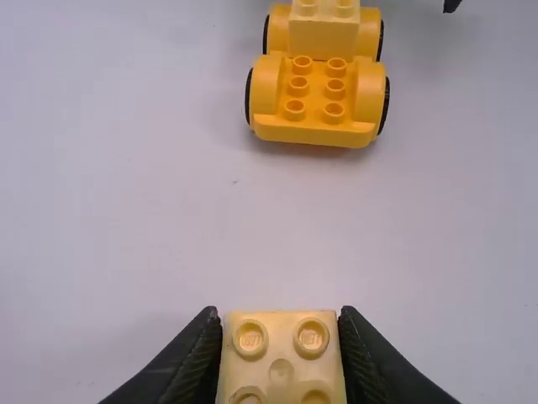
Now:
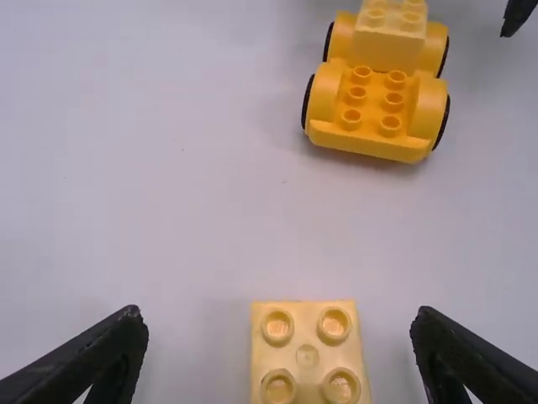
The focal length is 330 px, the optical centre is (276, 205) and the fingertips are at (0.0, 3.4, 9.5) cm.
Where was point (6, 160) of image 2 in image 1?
out of view
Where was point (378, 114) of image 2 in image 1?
[321, 102]
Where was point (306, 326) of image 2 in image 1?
[281, 338]
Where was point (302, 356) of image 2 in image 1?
[275, 372]
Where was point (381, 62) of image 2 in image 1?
[319, 51]
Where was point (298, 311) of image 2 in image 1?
[274, 323]
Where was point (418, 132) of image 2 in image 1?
[362, 116]
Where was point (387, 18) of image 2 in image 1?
[320, 6]
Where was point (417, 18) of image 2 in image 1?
[349, 4]
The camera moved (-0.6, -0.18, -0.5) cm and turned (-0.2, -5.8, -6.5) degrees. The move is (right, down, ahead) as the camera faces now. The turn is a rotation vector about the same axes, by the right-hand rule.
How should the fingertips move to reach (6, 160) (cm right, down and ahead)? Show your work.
Same point in image 1: out of view, so can't triangulate
Depth ≈ 16.2 cm
Right of the camera ≈ -13.5 cm
Down from the camera ≈ -2.2 cm
From the fingertips = (right, down, depth) − fingertips = (-13.5, -2.2, 16.2) − (0.0, 3.4, 9.5) = (-13.5, -5.6, 6.7) cm
Is that point where the fingertips would close? no
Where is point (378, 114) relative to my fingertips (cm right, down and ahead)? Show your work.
Same point in image 1: (321, 102)
Lens distortion: small
Without the rotation = (321, 102) rotated by (0.2, 5.8, 6.5) degrees = (367, 106)
Shift in x = 367 − 378 = -11 px
Pixels from centre = 367 − 276 = 91 px
Depth = (focal length × move right − pixels from centre × move ahead) / shift = (330 × (-0.6) − 91 × (-0.5)) / (-11) = (-198 − (-45.5)) / (-11) = -152.5 / (-11) = 13.9 cm
Right of the camera = (x − centre x) × depth / focal length = (378 − 276) × 13.9 / 330 = 4.3 cm
Down from the camera = (y − centre y) × depth / focal length = (114 − 205) × 13.9 / 330 = -3.8 cm
From the fingertips = (right, down, depth) − fingertips = (4.3, -3.8, 13.9) − (0.0, 3.4, 9.5) = (4.3, -7.2, 4.4) cm
Is that point where the fingertips would close? no
